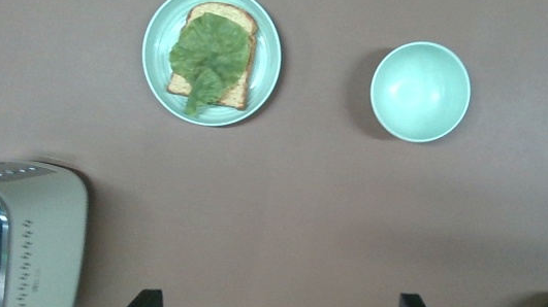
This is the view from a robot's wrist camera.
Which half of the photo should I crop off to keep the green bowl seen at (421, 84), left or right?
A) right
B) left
B
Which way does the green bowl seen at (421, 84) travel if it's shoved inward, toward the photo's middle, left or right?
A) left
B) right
A
